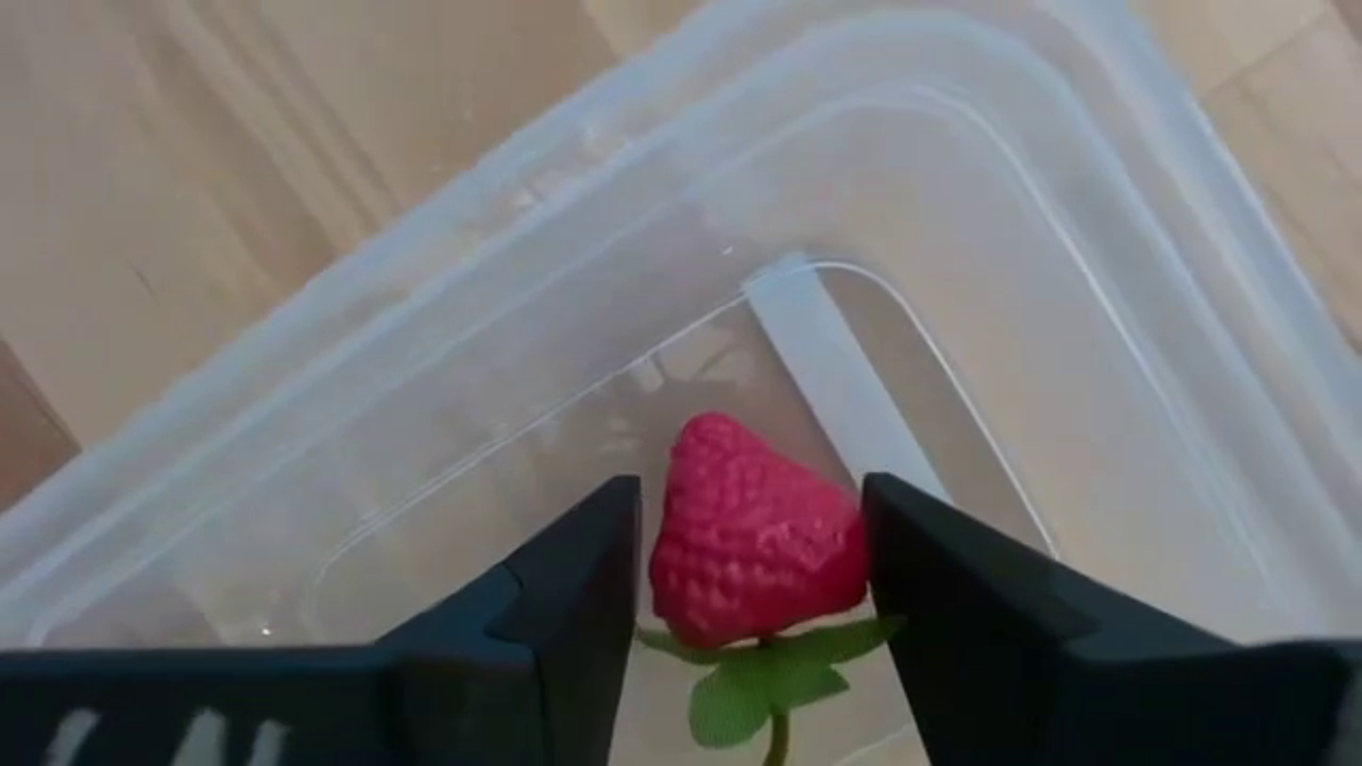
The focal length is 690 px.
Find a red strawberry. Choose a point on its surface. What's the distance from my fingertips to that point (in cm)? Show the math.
Where the fingertips would meet: at (754, 507), depth ≈ 10.9 cm
Red strawberry: at (758, 567), depth ≈ 9.4 cm
Ahead = object depth − fingertip depth = 9.4 − 10.9 = -1.5 cm
Right of the fingertips ≈ -0.1 cm
Down from the fingertips ≈ 0.6 cm
Straight-line distance = √(ahead² + right² + down²) = √((-1.5)² + (-0.1)² + 0.6²) = 1.6 cm
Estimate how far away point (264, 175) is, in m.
0.122
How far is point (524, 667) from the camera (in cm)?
5.6
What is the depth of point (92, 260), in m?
0.128
